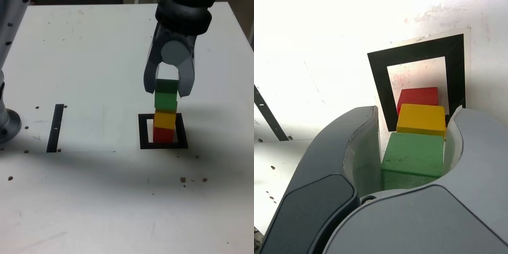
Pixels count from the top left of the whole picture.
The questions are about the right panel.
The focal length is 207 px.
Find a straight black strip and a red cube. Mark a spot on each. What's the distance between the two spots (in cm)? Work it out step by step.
Straight black strip: at (254, 95), depth ≈ 29.5 cm
Red cube: at (418, 96), depth ≈ 21.8 cm
Difference in the image plane ≈ 22.0 cm
Depth difference = 29.5 - 21.8 = 7.7 cm
Total distance = √(difference in the image plane² + depth difference²) = √(22.0² + 7.7²) = 23.3 cm
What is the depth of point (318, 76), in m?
0.254
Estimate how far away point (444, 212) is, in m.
0.055
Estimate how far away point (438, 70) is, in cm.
21.7
